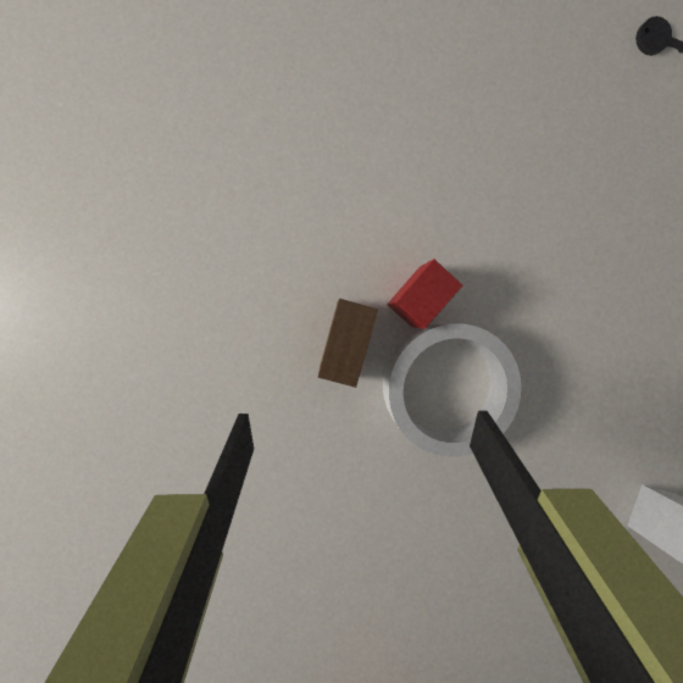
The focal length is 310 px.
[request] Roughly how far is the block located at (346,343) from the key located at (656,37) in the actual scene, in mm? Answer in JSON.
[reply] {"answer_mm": 324}
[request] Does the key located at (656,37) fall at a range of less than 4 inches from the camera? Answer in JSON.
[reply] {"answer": false}
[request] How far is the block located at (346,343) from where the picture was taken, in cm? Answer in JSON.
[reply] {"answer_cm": 20.3}
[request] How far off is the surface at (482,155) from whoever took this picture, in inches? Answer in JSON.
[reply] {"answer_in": 9.3}
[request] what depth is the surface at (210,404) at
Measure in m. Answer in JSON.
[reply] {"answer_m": 0.240}
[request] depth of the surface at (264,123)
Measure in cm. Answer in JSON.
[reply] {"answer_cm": 22.6}
